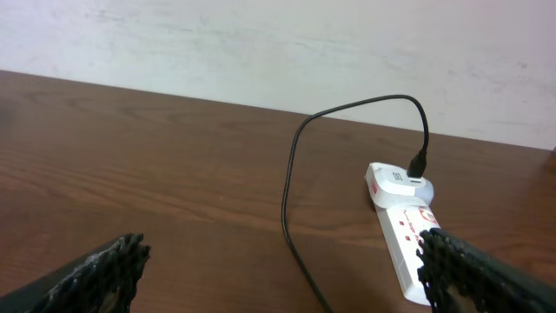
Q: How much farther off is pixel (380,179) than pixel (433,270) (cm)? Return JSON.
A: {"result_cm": 25.7}
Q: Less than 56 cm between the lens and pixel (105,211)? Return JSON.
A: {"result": true}
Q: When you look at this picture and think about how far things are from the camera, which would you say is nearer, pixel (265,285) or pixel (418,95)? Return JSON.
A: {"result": "pixel (265,285)"}
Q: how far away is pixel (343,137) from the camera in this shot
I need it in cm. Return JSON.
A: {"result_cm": 53.0}
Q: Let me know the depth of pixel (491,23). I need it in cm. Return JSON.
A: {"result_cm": 50.1}
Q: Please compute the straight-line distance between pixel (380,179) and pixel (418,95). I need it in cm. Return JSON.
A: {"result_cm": 32.3}
